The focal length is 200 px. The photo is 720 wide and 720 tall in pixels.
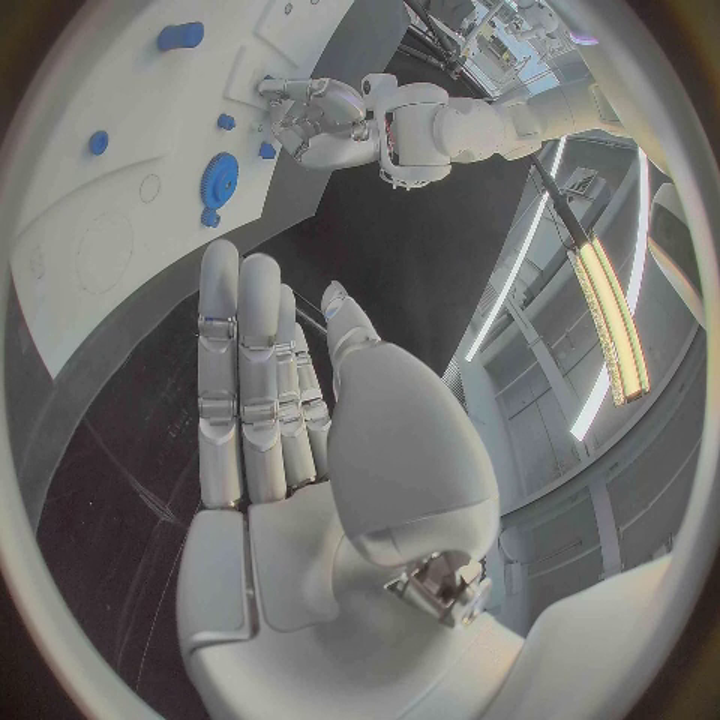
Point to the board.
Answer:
(90, 255)

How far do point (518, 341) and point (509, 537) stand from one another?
7.240 ft

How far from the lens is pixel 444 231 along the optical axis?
3.471 feet

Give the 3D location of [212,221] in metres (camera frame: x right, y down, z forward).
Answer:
(-0.180, -0.143, 0.201)

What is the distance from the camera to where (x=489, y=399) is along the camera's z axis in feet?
7.160

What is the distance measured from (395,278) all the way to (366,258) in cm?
19.7

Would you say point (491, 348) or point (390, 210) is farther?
point (491, 348)

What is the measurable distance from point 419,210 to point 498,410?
225.5 centimetres

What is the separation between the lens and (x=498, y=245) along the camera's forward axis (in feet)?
3.519

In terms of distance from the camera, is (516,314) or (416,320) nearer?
(416,320)

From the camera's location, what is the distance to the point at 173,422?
517 millimetres

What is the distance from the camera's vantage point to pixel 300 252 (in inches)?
42.58

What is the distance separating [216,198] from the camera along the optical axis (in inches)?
7.47

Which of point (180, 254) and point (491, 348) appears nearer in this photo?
point (180, 254)

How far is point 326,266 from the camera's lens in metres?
1.147

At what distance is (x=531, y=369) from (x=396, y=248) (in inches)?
92.17

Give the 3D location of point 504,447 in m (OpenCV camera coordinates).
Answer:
(1.689, 0.781, 1.790)

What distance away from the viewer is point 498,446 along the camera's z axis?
174.7cm
